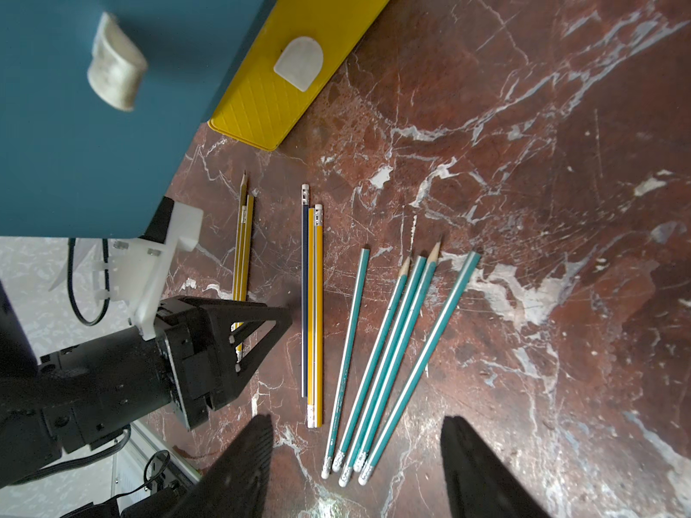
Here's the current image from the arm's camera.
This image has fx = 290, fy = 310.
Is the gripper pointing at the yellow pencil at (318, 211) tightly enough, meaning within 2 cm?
no
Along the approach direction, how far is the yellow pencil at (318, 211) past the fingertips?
approximately 199 mm
